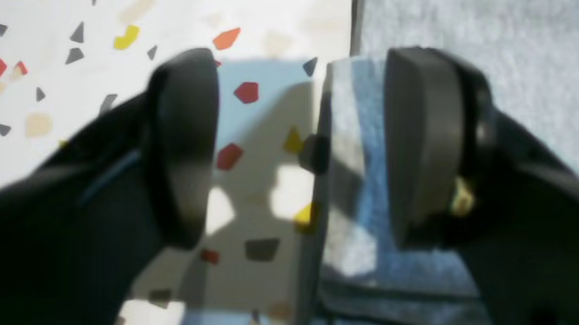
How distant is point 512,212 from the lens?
0.08 metres

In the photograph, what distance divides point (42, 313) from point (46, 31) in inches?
6.75

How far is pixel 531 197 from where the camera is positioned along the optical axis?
0.07 metres

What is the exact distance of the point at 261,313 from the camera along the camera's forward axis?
165 millimetres

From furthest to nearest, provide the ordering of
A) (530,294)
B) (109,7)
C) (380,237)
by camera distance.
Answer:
(109,7) > (380,237) > (530,294)

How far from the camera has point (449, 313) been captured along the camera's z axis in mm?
142

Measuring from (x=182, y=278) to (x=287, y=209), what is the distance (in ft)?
0.14

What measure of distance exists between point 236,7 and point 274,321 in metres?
0.12

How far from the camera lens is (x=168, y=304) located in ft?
0.57

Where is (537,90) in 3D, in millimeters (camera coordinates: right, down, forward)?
(80, -23, 147)

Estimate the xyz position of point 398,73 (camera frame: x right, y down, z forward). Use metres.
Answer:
(0.023, -0.019, 0.098)

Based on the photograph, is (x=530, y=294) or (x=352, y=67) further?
(x=352, y=67)

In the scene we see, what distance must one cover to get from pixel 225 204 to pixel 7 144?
99 millimetres

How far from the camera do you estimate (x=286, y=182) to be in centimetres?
16.8

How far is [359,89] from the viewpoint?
0.509 ft

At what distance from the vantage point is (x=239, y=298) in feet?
0.55

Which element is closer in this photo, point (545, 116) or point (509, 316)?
point (509, 316)

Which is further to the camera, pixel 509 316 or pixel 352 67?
pixel 352 67

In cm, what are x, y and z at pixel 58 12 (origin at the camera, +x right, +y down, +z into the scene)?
(-9.9, -6.5, 20.2)

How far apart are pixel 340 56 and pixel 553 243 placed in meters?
0.11

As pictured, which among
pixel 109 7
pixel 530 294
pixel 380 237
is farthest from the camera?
pixel 109 7

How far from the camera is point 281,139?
0.17 m

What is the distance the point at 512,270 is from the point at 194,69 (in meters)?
0.07
